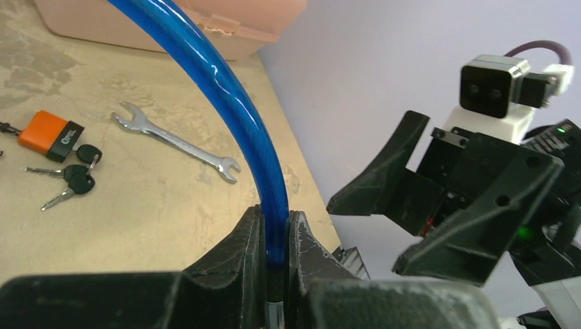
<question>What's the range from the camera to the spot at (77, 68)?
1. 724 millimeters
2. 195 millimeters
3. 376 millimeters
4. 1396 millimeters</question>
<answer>3</answer>
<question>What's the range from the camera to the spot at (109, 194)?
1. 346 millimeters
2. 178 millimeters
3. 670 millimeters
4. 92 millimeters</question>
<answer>1</answer>
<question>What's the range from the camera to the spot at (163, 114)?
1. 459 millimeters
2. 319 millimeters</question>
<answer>1</answer>
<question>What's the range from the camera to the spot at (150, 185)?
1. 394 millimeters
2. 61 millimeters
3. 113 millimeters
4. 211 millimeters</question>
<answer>1</answer>
